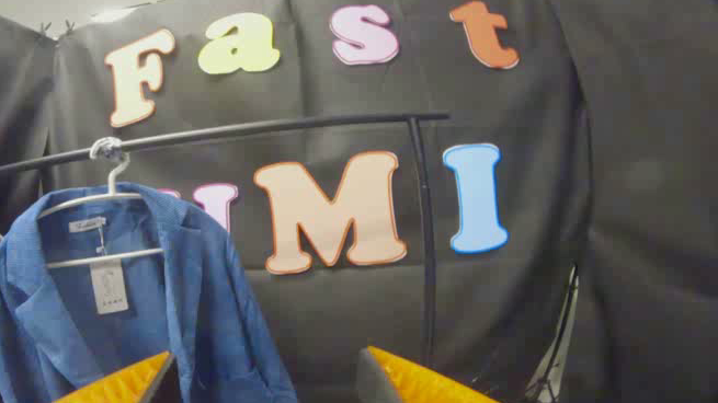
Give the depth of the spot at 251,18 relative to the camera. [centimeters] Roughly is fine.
91 centimeters.
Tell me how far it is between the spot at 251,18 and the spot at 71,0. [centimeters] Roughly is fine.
71 centimeters.
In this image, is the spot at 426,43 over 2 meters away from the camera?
No.
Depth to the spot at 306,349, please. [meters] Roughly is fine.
0.83 meters.
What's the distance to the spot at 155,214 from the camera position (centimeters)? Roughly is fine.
43 centimeters.
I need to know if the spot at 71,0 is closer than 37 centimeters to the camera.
No.
